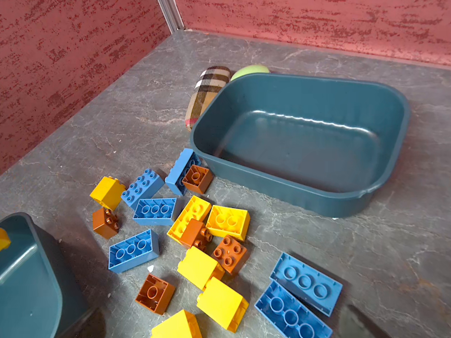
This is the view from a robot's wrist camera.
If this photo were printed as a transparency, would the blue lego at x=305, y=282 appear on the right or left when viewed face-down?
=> left
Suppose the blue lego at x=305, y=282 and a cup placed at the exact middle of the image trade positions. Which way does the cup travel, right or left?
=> right
